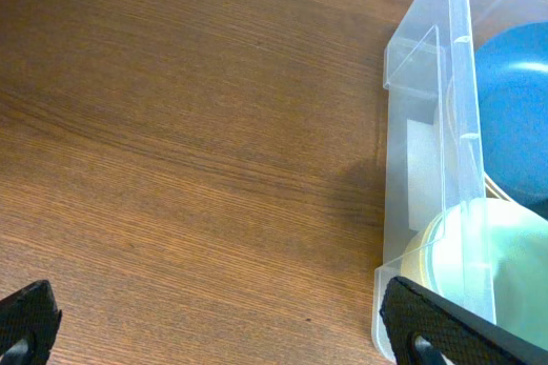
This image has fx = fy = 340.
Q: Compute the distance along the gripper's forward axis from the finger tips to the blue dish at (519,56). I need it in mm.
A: The blue dish at (519,56) is 289 mm ahead.
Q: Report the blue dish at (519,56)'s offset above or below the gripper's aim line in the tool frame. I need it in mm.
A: Go 31 mm up.
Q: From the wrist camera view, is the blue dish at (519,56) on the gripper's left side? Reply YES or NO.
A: NO.
